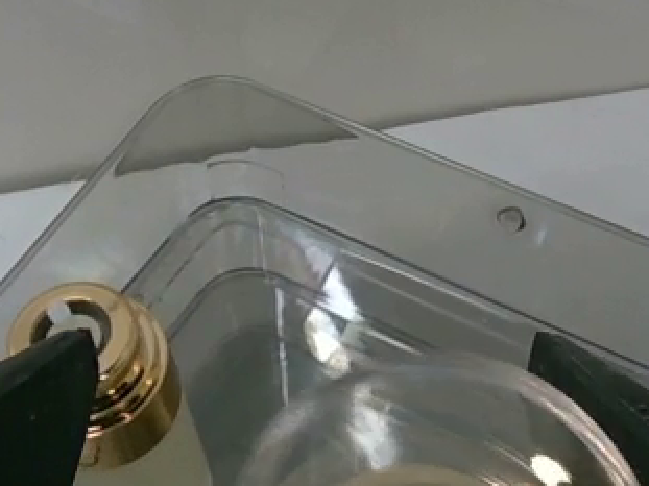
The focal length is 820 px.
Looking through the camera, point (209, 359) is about 361 millimetres away.
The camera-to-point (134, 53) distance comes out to 410 millimetres.
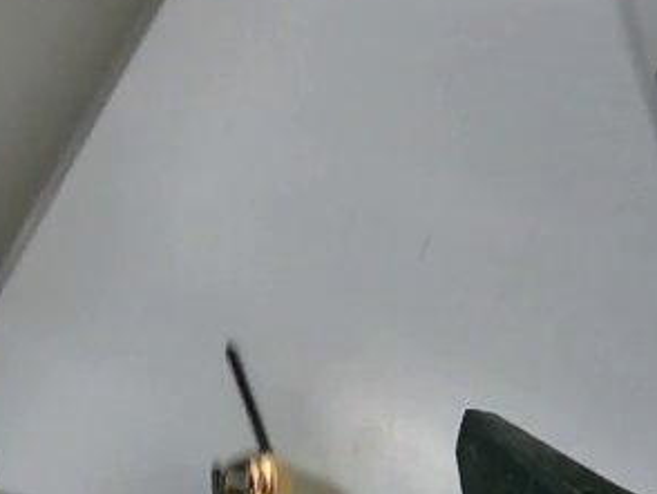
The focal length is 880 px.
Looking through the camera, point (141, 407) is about 665 millimetres away.
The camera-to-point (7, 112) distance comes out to 809 millimetres.
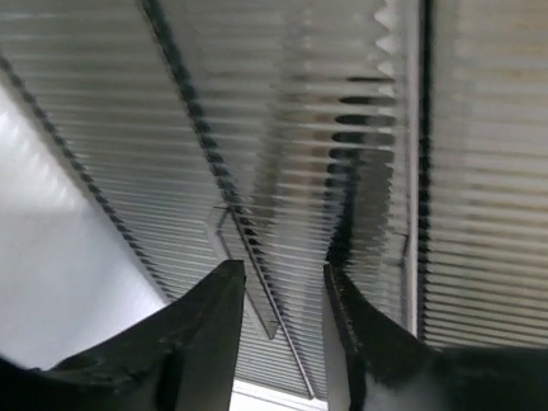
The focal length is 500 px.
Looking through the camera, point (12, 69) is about 127 millimetres away.
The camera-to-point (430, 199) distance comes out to 108 millimetres.
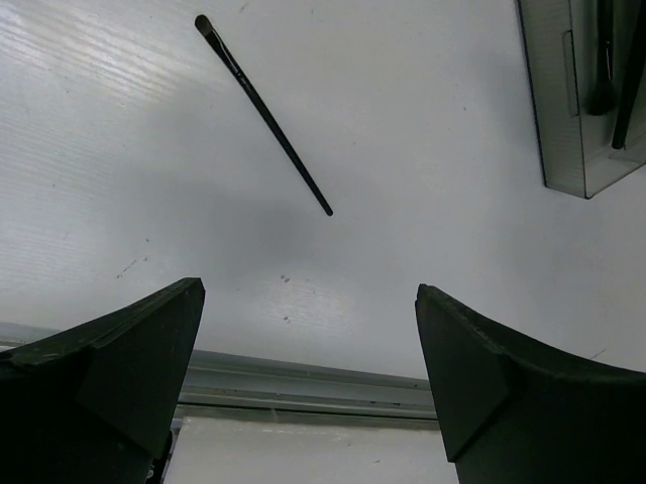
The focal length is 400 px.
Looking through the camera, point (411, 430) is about 468 millimetres away.
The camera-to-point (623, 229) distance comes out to 480 millimetres.
